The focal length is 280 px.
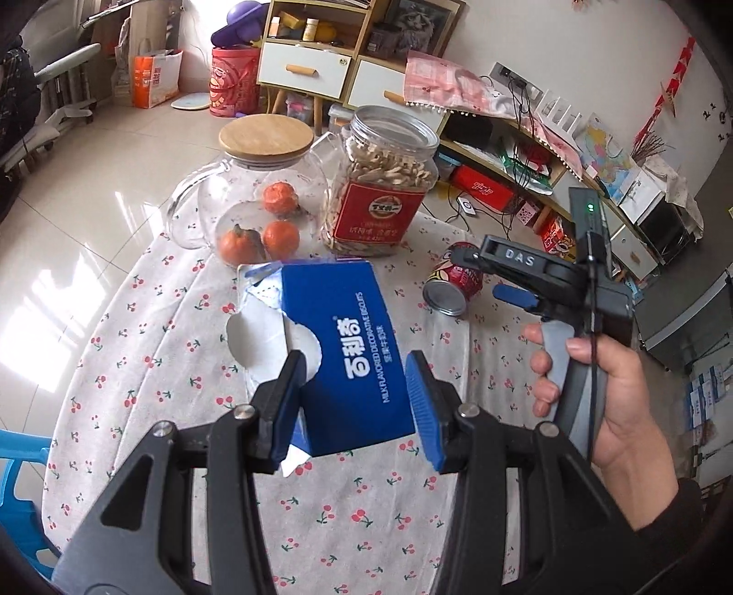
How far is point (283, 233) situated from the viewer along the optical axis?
27.1 cm

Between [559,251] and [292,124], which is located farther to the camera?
[559,251]

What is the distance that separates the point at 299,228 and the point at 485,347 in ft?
0.816

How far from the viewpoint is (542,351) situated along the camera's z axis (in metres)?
0.174

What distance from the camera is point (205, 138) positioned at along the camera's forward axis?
937 mm

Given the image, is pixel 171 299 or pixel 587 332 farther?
pixel 171 299

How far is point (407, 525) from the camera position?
172 mm

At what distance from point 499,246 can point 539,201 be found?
4.056 ft

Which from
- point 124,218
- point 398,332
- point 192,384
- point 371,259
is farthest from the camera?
point 124,218

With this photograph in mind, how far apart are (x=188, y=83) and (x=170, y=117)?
0.350 m

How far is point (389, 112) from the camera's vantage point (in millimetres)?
242

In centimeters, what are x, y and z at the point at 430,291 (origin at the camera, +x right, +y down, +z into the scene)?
(8.1, 0.4, 29.2)

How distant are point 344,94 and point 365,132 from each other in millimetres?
910

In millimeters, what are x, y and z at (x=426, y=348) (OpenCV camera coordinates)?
(73, 61, 276)

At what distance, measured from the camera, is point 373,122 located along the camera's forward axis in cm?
22.0

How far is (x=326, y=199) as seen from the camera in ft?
0.928

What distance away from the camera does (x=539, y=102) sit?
839 mm

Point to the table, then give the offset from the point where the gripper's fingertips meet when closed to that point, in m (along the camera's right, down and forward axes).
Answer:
(137, 366), offset (-0.191, 0.035, 0.057)

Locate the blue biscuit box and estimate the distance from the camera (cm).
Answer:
(348, 361), 11.5 cm
